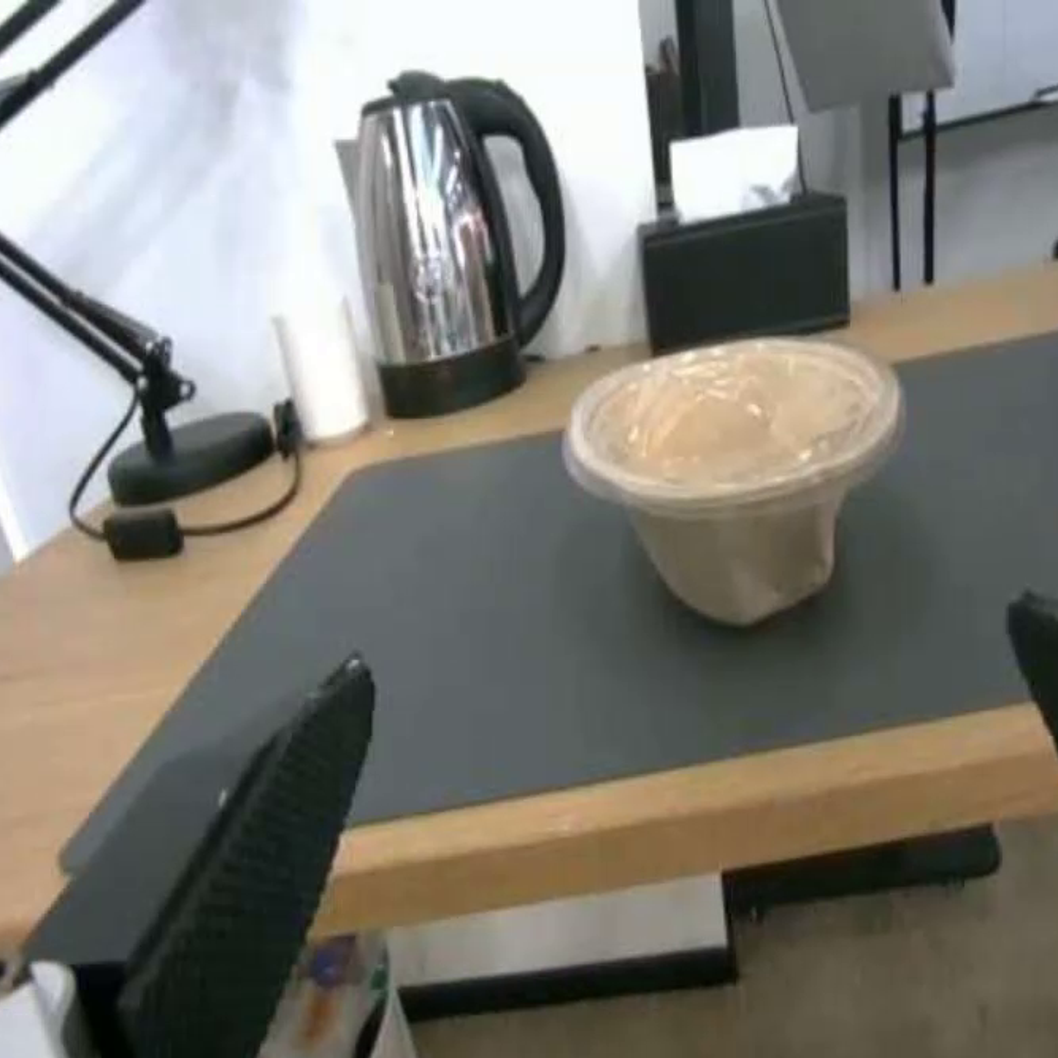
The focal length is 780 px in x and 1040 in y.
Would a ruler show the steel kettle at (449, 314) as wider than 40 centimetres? no
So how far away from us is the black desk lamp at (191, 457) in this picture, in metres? That's 0.676 metres.
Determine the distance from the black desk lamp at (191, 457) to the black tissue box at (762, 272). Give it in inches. About 21.0 inches apart.
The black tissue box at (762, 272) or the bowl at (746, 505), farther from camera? The farther one is the black tissue box.
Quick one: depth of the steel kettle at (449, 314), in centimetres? Looks like 72.1 centimetres.
